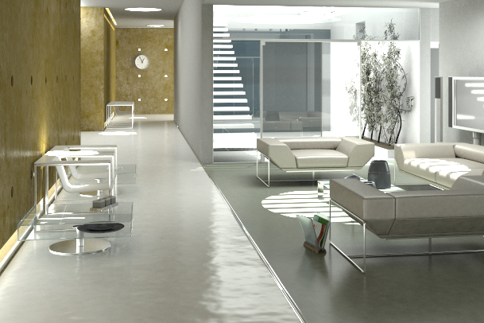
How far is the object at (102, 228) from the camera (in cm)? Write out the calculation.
Endpoints: (76, 228), (124, 226)
True size: about 41.4 cm
Apparent size = sqrt((124 - 76)^2 + (228 - 226)^2) = 48 px
Focal length: about 700 px
Depth = focal length * true size / apparent size = 700 * 41.4 / 48 = 603.8 cm
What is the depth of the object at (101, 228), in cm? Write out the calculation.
Endpoints: (85, 228), (118, 227)
True size: about 28.5 cm
Apparent size = sqrt((118 - 85)^2 + (228 - 227)^2) = 33 px
Depth = focal length * true size / apparent size = 700 * 28.5 / 33 = 604.5 cm
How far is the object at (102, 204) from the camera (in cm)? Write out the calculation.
Endpoints: (90, 209), (116, 201)
True size: about 24.9 cm
Apparent size = sqrt((116 - 90)^2 + (209 - 201)^2) = 27 px
Depth = focal length * true size / apparent size = 700 * 24.9 / 27 = 645.6 cm
